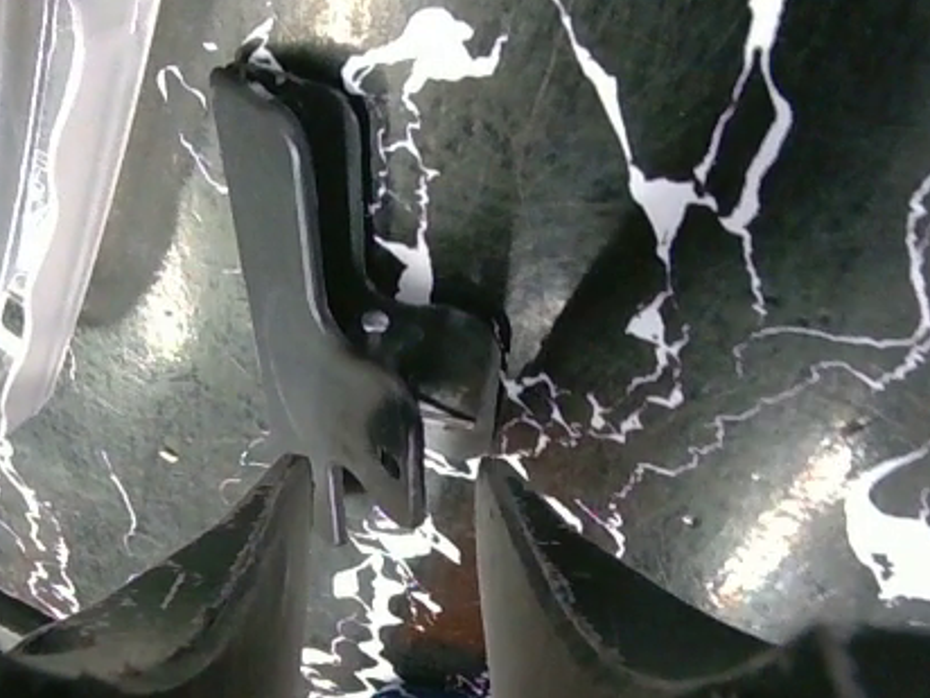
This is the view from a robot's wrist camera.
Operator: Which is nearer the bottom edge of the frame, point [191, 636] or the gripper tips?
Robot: Point [191, 636] is closer to the bottom edge than the gripper tips.
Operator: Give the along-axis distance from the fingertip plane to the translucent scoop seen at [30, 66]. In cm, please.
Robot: 4.6 centimetres or so.
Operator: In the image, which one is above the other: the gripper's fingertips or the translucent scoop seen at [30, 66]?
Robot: In the image, the translucent scoop seen at [30, 66] is above the gripper's fingertips.
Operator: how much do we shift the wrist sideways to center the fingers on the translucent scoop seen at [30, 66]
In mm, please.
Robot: Best guess: 58 millimetres left.
